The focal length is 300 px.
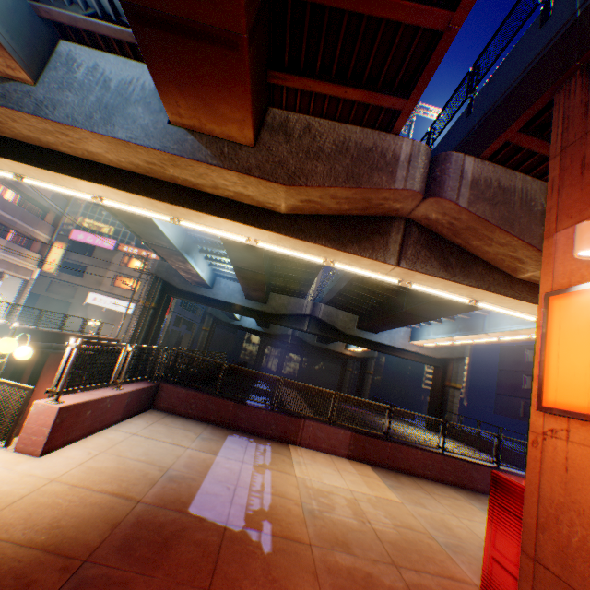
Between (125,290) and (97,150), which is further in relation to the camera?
(125,290)

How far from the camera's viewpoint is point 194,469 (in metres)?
6.73

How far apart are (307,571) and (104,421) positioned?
19.9 ft

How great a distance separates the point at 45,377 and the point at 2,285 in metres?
17.5

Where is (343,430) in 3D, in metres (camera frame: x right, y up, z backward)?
(1.83, -5.11, -11.17)

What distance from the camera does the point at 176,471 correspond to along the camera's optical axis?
6.41 m

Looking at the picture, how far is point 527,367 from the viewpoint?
33469 mm

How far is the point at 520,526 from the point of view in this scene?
4105 mm

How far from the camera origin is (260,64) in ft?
19.5

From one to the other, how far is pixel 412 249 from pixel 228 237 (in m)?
5.72

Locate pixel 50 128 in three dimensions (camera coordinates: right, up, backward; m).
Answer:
(-6.03, 4.10, -7.27)

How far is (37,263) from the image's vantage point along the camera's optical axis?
96.0ft

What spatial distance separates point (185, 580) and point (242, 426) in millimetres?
7418

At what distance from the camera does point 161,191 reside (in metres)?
8.31

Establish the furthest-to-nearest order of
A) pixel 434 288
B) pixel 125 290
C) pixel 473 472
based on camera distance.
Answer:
pixel 125 290 > pixel 473 472 > pixel 434 288

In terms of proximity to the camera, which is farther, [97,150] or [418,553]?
[97,150]

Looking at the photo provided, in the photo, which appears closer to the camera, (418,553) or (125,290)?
(418,553)

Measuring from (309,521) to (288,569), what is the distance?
1.60 meters

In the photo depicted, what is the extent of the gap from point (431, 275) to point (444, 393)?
83.9ft

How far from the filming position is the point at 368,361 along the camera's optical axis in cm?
5488

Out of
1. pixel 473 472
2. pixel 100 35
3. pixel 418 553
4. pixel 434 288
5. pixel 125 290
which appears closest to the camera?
pixel 418 553

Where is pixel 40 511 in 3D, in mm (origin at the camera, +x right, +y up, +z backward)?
(-3591, -3046, -4156)

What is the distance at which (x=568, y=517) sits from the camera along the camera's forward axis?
11.2ft
